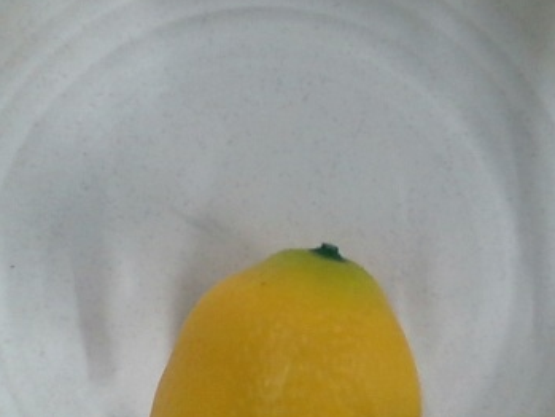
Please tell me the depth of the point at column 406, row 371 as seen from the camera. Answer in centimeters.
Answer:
About 14.1 cm.
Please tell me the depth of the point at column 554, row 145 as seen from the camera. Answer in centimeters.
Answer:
About 17.1 cm.
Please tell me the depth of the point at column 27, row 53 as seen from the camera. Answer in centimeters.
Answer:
About 15.6 cm.
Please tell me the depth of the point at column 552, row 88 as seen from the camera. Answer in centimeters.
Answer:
About 16.6 cm.
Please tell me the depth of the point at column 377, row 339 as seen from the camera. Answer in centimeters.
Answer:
About 13.6 cm.
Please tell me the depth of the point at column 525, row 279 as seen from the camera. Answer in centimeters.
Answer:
About 18.0 cm.
